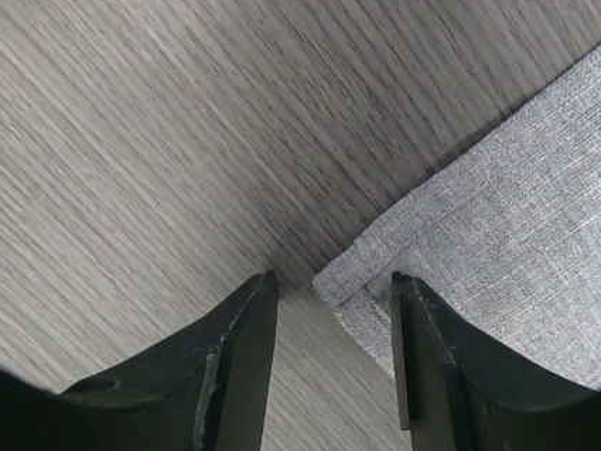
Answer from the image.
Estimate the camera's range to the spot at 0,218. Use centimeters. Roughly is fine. Roughly 15 centimeters from the viewpoint.
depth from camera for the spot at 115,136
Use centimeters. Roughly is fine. The depth is 14 centimeters.
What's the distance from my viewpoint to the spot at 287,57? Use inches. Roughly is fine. Around 5 inches.
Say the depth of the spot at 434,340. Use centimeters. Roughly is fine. It's about 9 centimeters away.
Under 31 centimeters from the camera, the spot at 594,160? Yes
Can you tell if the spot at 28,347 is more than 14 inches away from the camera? No
